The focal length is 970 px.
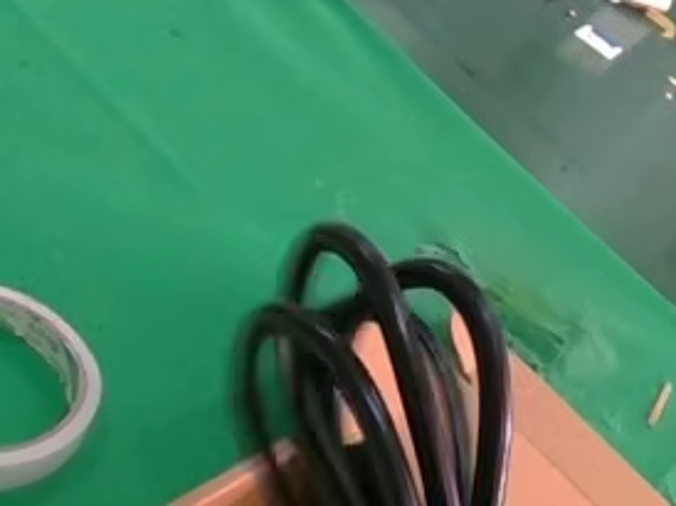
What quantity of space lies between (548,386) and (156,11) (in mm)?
354

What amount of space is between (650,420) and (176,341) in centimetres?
29.1

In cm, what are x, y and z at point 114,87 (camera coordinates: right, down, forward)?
(-12.7, -9.4, 57.3)

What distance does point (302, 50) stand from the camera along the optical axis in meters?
0.709

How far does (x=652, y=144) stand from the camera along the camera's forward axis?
2975 mm

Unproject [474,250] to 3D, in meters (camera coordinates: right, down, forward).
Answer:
(0.087, -0.001, 0.612)

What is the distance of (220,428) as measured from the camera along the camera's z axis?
419 millimetres

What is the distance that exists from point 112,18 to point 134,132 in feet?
0.380

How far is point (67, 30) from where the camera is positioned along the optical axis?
1.951ft

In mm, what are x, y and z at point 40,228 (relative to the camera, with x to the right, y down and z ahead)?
(-138, -11, 461)

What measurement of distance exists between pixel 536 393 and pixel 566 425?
24 millimetres

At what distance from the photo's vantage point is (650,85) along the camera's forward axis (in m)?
3.327

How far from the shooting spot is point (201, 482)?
39.3 cm

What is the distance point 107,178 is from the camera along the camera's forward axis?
0.509m

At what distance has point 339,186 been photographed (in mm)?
600

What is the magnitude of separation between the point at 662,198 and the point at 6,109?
2463 mm

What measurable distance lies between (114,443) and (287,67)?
0.359 metres

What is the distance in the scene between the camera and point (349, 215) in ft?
1.910
